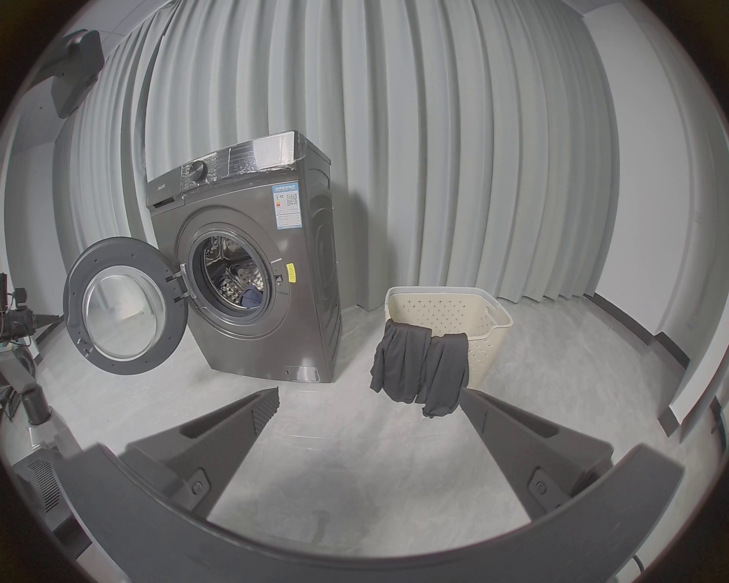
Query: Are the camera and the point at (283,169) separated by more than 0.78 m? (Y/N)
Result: N
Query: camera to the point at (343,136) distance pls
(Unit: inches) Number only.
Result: 33.0
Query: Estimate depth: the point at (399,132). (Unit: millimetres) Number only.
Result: 819
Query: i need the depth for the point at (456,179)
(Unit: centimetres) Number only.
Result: 90.0
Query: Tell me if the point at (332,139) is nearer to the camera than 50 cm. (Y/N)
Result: N
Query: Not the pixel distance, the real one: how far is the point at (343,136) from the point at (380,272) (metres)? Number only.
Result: 0.769
